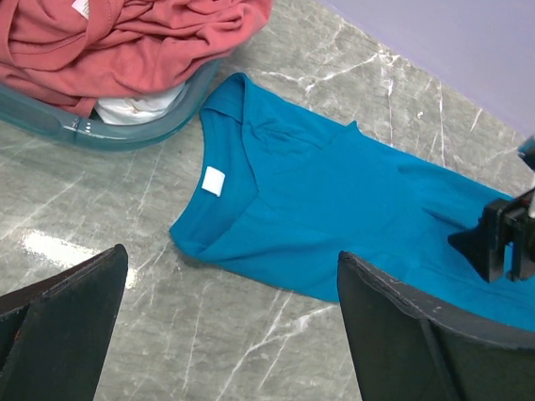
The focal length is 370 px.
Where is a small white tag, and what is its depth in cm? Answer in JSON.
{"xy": [214, 178], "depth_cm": 38.7}
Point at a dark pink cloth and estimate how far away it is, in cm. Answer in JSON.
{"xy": [145, 38], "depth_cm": 33.7}
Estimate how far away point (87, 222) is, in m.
0.335
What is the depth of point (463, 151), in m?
0.564
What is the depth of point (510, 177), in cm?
59.1
